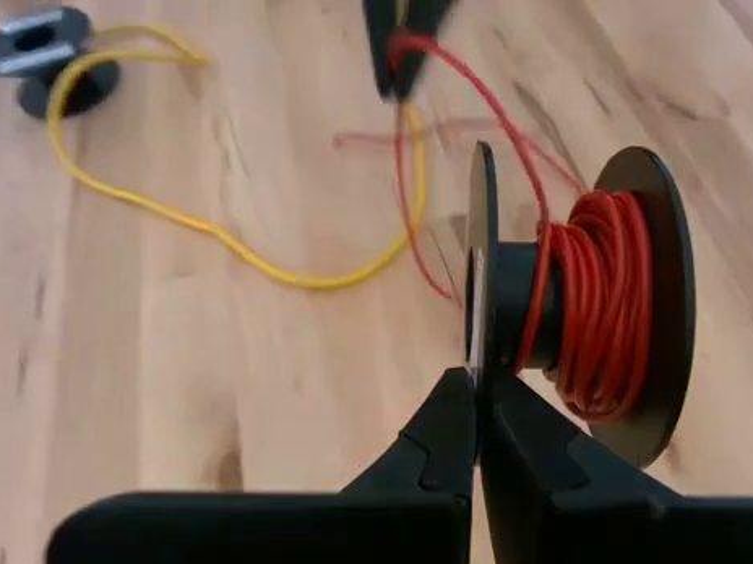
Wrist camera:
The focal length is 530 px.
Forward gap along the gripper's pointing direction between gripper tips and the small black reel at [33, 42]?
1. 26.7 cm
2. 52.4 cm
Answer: 1. 26.7 cm
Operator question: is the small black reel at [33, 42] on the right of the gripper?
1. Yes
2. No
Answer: 2. No
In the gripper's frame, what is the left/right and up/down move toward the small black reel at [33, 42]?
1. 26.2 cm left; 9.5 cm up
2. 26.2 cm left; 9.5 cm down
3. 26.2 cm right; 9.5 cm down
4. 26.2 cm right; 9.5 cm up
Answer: 1. 26.2 cm left; 9.5 cm up
